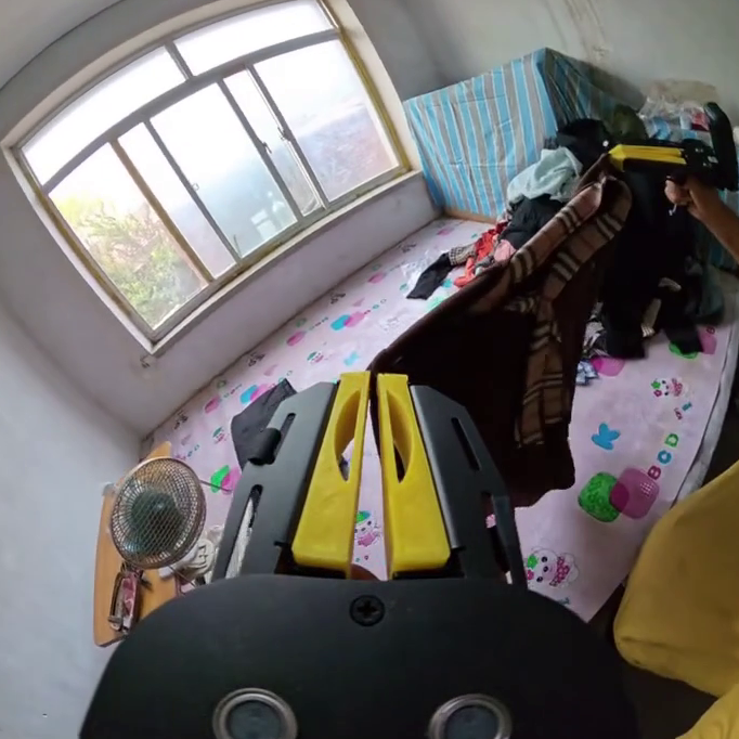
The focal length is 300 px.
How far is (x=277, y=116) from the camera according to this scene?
176.1 cm

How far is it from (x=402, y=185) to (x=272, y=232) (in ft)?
3.744

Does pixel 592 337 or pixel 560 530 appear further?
pixel 592 337

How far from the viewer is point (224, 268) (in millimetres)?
2107

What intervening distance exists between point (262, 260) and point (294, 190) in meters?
0.640

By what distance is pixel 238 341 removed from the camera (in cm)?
221.4

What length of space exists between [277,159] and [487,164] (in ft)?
4.978

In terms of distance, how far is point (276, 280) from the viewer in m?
2.161

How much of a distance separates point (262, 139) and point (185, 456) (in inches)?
90.73

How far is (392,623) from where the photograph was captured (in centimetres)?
4.3

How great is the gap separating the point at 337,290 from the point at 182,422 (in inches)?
61.43

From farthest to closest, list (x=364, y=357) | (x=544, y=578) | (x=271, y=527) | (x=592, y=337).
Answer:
(x=364, y=357)
(x=592, y=337)
(x=544, y=578)
(x=271, y=527)

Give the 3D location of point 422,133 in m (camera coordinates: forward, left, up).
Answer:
(1.962, -0.424, 1.848)

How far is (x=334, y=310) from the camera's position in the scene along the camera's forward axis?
213.0 cm

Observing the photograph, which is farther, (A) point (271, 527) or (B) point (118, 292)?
(B) point (118, 292)

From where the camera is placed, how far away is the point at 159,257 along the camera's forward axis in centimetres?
180.4

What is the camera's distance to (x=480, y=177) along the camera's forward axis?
5.985 ft

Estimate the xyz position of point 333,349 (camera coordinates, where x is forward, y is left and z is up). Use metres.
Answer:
(1.782, 0.215, 0.121)

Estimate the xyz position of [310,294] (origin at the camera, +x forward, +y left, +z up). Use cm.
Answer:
(234.5, 46.7, 60.1)

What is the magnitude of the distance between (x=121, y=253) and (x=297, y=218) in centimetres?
136.8

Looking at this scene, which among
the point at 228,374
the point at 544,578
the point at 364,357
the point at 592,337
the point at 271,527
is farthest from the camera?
the point at 228,374

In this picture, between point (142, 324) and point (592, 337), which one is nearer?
point (592, 337)

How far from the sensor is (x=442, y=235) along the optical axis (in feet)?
7.447
